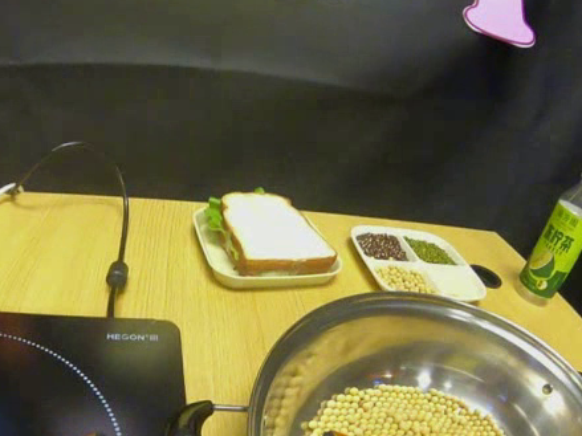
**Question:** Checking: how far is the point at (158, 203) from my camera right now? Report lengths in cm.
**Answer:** approx. 55.3 cm

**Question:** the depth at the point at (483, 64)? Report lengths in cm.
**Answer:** approx. 66.3 cm

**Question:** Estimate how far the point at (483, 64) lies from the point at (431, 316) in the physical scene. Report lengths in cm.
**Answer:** approx. 58.8 cm

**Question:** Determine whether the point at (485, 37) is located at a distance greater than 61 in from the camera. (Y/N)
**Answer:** N

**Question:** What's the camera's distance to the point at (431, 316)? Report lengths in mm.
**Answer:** approx. 308 mm

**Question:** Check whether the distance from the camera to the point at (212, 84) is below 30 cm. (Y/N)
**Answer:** N

